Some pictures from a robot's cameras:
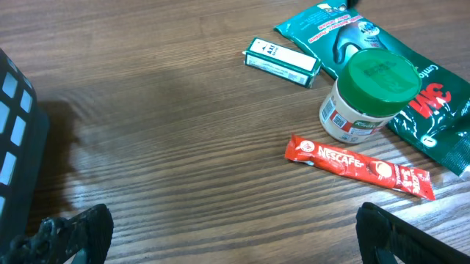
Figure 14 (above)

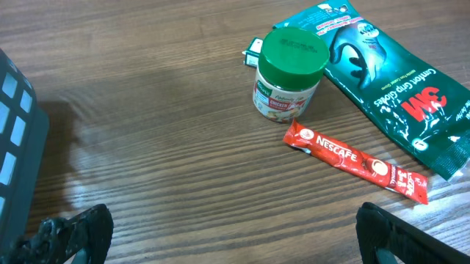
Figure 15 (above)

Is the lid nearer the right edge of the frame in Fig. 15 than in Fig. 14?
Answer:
no
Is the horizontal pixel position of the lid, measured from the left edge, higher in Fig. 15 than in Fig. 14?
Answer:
no
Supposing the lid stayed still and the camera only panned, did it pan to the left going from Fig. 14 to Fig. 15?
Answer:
no
